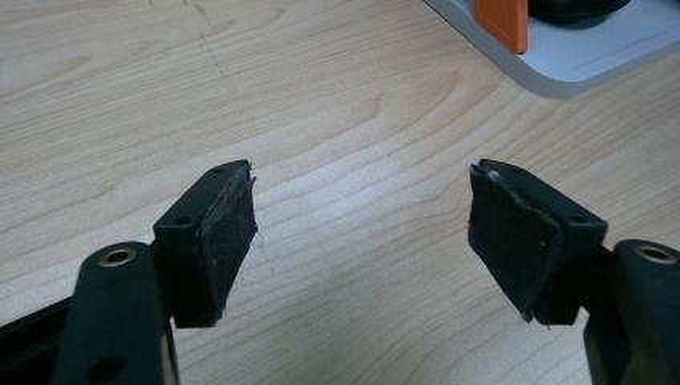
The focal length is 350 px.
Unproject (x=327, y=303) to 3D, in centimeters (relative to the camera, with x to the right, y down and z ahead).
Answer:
(-0.4, 4.1, 12.8)

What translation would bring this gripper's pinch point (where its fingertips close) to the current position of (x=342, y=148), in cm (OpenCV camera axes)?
(-0.4, -1.7, 5.9)

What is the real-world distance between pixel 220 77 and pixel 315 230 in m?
0.105

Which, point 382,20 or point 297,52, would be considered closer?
point 297,52

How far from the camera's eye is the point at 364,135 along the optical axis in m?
0.172

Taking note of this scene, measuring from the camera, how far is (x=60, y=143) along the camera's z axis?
0.525 ft

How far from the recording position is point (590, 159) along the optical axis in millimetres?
171

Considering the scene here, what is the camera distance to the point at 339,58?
0.202 meters

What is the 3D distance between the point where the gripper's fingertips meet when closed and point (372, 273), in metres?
0.045

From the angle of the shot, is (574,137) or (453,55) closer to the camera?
(574,137)

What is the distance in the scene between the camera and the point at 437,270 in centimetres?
13.7

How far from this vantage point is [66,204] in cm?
14.4

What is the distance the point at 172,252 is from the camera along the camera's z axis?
0.071 metres

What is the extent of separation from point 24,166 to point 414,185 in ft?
0.569

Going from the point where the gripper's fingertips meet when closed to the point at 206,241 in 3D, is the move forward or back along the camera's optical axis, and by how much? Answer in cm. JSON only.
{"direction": "back", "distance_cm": 3.6}

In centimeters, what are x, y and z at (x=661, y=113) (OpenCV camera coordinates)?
(17.8, -4.4, 19.1)

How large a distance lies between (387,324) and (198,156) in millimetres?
110

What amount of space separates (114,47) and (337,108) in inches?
5.32

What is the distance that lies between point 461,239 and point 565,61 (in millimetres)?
133

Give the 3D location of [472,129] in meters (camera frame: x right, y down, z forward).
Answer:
(0.068, -0.033, 0.178)

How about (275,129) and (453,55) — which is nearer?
(275,129)

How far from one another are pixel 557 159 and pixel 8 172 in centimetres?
25.2

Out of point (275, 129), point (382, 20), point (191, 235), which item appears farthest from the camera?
point (382, 20)

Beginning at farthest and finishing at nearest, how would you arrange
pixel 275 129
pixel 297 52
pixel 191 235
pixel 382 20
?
pixel 382 20 > pixel 297 52 > pixel 275 129 > pixel 191 235

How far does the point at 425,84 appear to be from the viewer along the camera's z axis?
194 mm

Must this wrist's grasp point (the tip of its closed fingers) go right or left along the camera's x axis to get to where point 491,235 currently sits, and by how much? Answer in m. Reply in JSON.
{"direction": "right", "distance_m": 0.037}

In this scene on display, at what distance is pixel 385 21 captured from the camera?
0.735 feet
